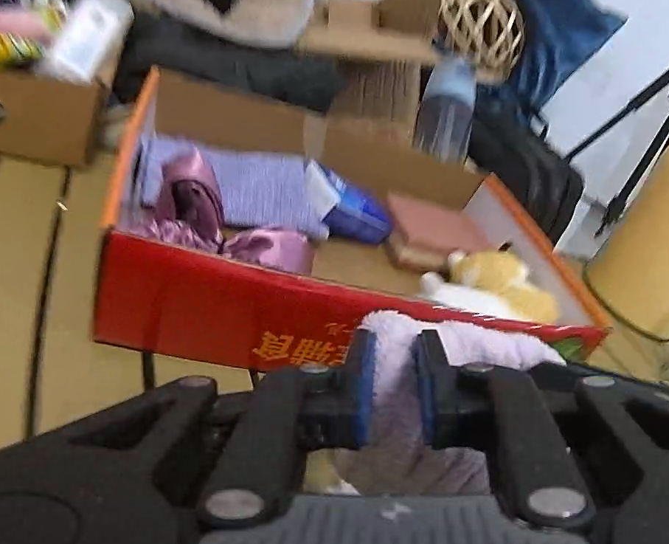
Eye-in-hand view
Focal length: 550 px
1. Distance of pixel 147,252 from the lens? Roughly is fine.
It's about 23 centimeters away.
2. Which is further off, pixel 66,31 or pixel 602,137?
My answer is pixel 602,137.
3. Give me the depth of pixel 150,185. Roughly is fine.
Looks like 34 centimeters.
